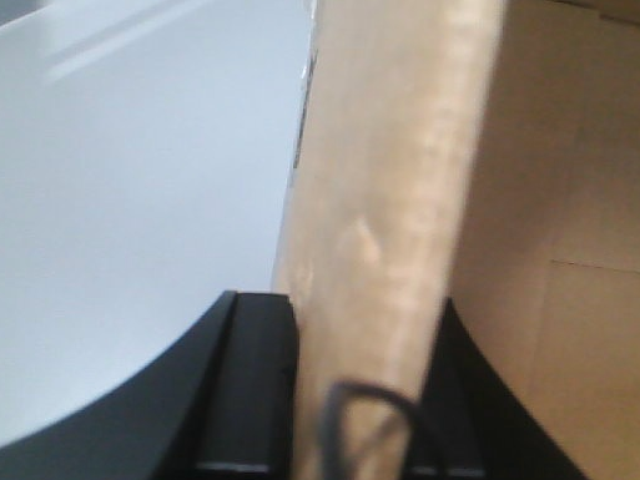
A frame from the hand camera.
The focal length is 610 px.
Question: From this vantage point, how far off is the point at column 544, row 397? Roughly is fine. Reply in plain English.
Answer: Seen from the camera, the point at column 544, row 397 lies at a depth of 32cm.

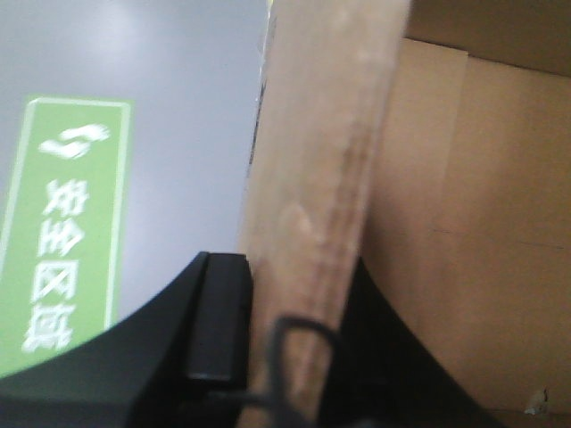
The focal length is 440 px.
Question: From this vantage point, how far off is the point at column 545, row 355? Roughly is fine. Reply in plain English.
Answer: Seen from the camera, the point at column 545, row 355 lies at a depth of 35cm.

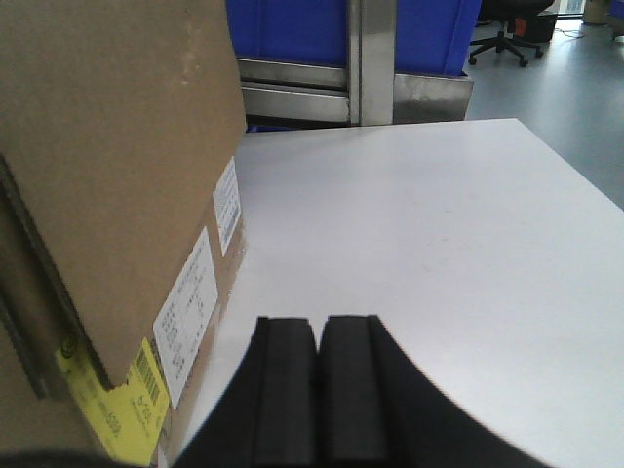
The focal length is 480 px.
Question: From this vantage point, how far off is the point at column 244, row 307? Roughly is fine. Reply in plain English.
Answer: Seen from the camera, the point at column 244, row 307 lies at a depth of 39cm.

